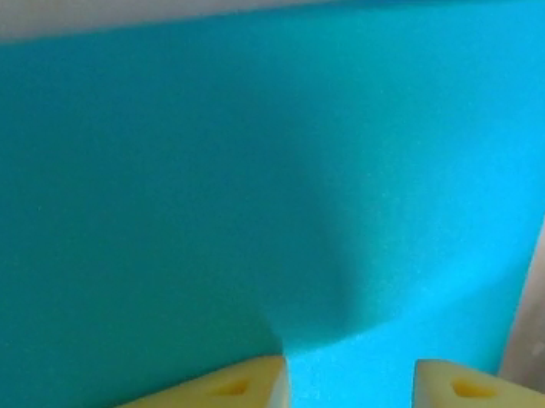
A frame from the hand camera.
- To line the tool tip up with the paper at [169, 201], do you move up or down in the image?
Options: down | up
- up
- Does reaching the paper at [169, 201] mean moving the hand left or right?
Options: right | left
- left
